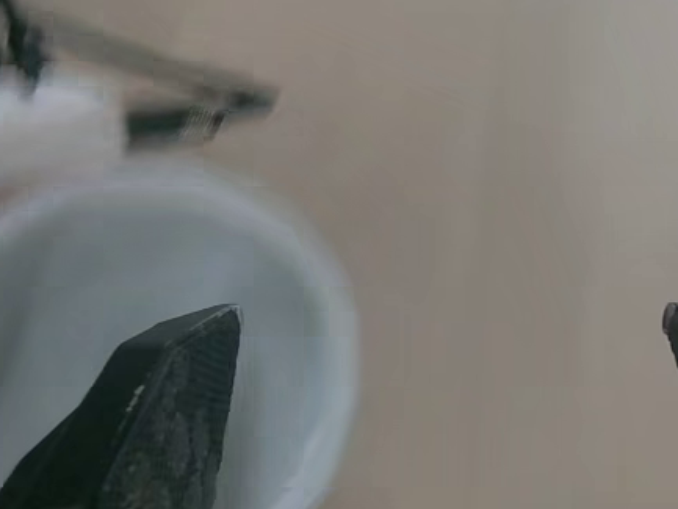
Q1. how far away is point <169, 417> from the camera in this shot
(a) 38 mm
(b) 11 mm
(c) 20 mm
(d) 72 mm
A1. d

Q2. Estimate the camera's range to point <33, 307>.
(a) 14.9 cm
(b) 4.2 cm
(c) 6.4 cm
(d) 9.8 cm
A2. d

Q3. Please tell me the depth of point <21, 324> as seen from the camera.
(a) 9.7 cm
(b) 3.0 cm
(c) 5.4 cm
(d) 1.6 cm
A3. a

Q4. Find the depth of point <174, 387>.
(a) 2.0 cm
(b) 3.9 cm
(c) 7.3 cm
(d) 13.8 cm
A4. c

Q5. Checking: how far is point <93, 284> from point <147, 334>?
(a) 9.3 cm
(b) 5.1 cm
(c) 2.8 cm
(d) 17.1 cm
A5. c

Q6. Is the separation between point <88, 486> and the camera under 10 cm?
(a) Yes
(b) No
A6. a

